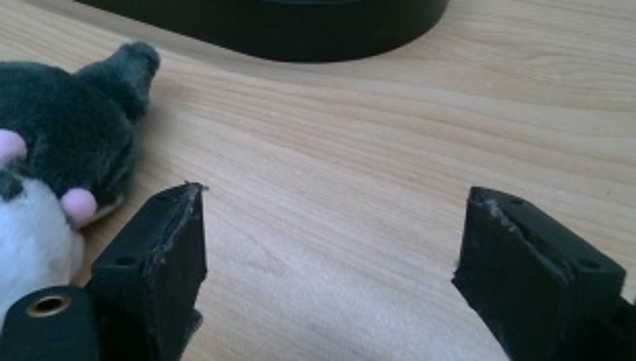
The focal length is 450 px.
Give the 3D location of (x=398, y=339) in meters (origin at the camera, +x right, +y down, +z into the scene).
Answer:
(0.023, 0.046, 0.130)

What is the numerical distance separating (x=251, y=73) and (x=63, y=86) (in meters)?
0.090

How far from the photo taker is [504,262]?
0.277ft

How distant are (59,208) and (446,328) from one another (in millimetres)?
116

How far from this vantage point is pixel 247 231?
0.154 metres

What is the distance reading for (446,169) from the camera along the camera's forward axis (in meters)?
0.173

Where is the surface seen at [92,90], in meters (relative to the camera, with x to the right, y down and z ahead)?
(-0.075, -0.030, 0.148)

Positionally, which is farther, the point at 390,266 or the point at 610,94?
the point at 610,94

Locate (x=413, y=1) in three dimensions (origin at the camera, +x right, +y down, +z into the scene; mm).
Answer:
(43, -81, 208)

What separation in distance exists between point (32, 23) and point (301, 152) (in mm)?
180

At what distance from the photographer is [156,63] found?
18.2cm

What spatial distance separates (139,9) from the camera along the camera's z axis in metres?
0.235

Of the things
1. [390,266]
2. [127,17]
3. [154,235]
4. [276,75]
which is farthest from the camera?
[127,17]

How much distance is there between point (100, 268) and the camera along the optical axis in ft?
0.215

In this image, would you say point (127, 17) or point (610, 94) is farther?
point (127, 17)

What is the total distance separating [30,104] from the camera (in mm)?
128

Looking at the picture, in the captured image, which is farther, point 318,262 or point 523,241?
point 318,262

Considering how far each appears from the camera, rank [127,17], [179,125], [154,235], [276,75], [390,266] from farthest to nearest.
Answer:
1. [127,17]
2. [276,75]
3. [179,125]
4. [390,266]
5. [154,235]

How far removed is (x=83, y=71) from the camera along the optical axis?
16.2 cm

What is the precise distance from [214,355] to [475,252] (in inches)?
3.11

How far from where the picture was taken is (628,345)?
65mm

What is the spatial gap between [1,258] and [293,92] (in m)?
0.134
